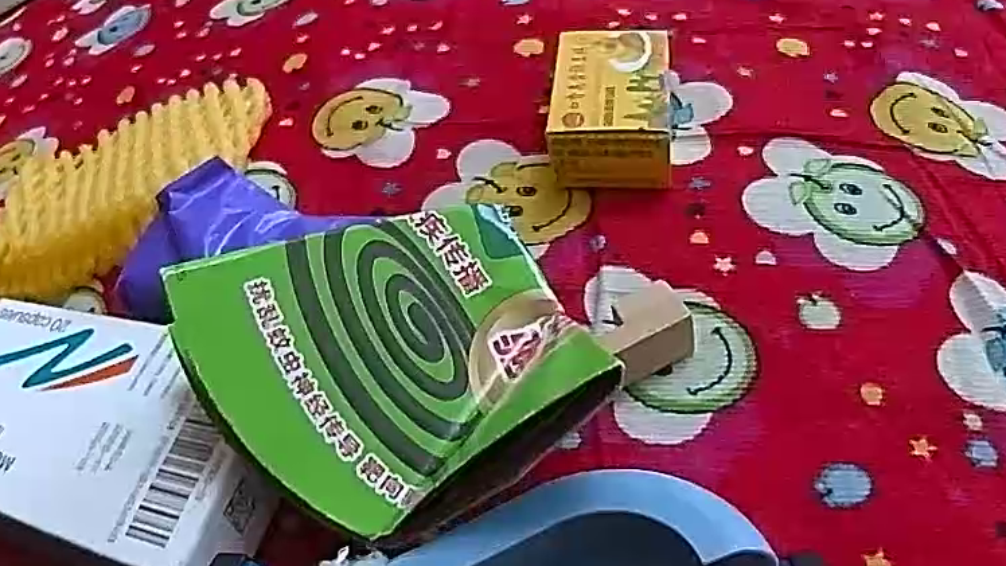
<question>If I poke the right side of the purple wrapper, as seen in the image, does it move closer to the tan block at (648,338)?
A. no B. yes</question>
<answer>A</answer>
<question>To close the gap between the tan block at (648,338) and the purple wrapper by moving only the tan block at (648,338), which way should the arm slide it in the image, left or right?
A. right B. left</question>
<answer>B</answer>
